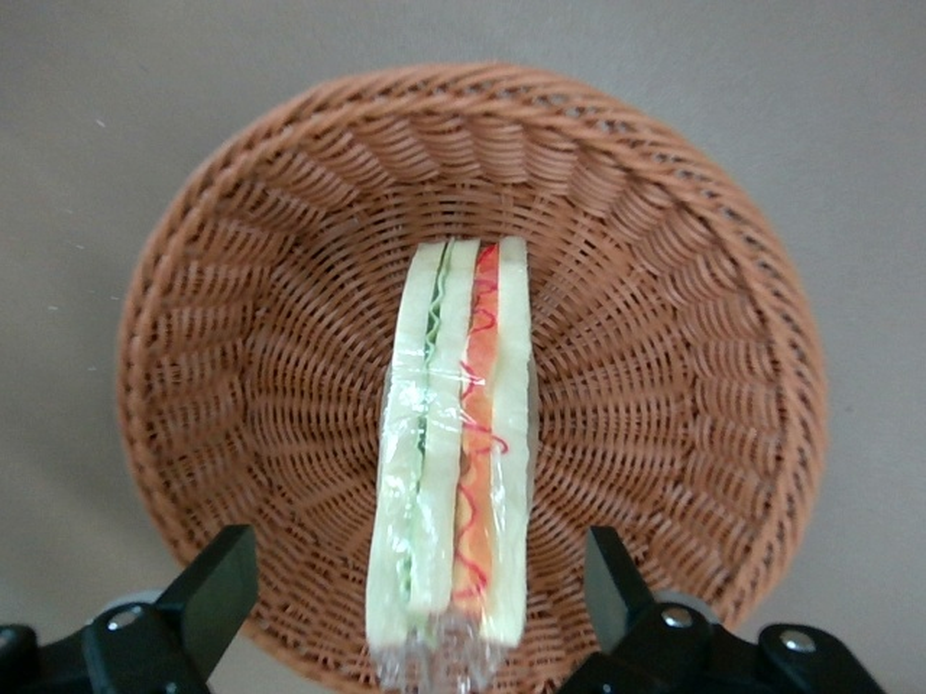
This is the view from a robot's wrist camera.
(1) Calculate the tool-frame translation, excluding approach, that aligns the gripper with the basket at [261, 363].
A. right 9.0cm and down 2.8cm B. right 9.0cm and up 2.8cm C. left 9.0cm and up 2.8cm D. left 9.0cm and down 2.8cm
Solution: C. left 9.0cm and up 2.8cm
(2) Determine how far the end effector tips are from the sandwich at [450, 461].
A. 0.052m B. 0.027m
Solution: B. 0.027m
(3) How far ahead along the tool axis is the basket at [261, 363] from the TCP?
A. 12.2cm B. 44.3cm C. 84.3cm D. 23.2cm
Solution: A. 12.2cm
